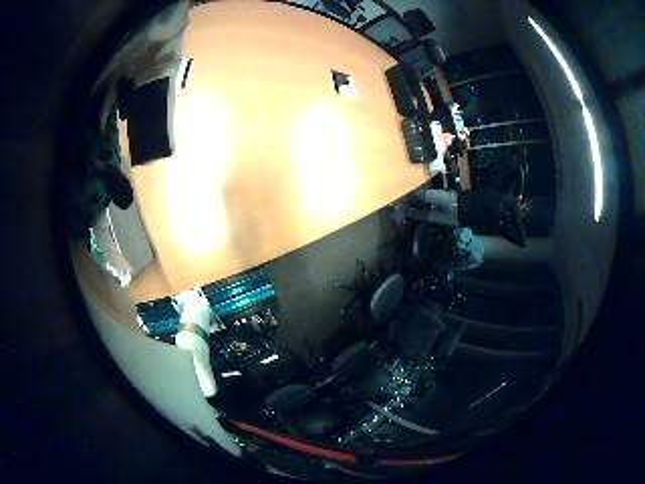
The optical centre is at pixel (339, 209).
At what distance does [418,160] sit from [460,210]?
2.522 feet

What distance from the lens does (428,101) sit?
4.674 ft

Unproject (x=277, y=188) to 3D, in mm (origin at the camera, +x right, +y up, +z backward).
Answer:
(-209, 56, -471)

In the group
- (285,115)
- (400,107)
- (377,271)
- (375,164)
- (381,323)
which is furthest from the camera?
(377,271)

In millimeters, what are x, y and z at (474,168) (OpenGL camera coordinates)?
(3578, 990, -3073)

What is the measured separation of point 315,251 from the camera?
4.694 feet

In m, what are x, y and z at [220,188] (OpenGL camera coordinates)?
(-0.349, 0.049, -0.363)

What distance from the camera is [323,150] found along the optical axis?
0.585 metres

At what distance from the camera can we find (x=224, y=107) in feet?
1.138

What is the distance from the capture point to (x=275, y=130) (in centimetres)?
46.1

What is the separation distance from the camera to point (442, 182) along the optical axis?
116.63 inches

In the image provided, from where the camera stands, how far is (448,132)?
1.133 m

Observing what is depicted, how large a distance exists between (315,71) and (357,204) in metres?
0.670

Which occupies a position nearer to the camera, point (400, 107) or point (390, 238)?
point (400, 107)

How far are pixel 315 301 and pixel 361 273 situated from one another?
2.239 feet

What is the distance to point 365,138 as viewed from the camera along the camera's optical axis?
0.742 m

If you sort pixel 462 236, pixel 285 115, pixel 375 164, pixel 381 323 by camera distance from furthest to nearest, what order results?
1. pixel 462 236
2. pixel 381 323
3. pixel 375 164
4. pixel 285 115

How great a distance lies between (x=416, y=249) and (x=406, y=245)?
82.0cm

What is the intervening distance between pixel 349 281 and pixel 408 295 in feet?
2.626

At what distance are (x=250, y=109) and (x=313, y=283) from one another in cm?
149.0

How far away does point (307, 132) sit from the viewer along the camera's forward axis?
1.769 feet

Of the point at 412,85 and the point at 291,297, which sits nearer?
the point at 412,85
